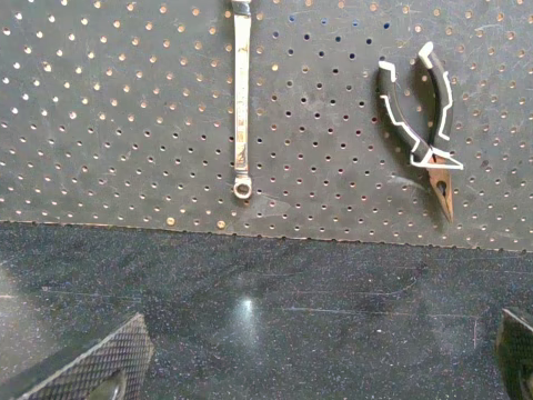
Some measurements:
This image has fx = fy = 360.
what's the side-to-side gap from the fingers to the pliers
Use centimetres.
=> right 9.0
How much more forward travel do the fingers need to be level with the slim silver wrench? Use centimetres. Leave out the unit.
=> 24.6
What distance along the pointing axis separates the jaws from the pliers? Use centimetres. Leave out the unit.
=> 24.3
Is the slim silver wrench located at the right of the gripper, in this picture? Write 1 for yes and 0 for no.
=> 0
